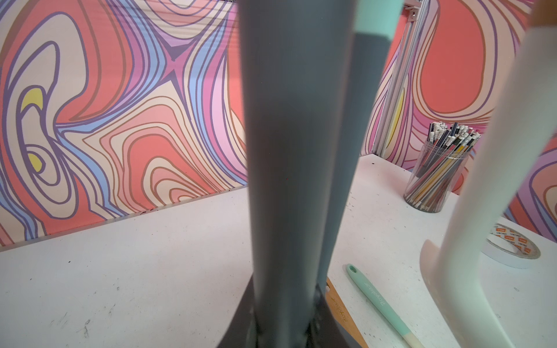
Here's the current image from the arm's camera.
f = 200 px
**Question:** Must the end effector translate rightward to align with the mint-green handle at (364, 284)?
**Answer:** yes

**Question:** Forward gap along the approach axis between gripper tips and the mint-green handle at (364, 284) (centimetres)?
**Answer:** 13.7 centimetres in the pointing direction.

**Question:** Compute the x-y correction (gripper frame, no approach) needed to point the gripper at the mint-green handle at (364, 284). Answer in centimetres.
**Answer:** It's 13.5 centimetres to the right and 20.2 centimetres down.

